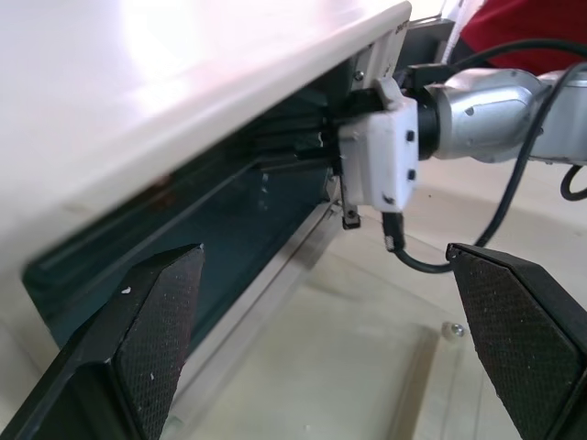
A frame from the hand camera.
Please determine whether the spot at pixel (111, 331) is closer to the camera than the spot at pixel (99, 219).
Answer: yes
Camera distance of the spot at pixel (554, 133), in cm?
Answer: 22.3cm
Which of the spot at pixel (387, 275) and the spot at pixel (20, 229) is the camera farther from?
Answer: the spot at pixel (387, 275)
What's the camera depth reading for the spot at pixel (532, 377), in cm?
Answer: 6.8cm
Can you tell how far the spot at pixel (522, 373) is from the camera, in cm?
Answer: 7.1cm
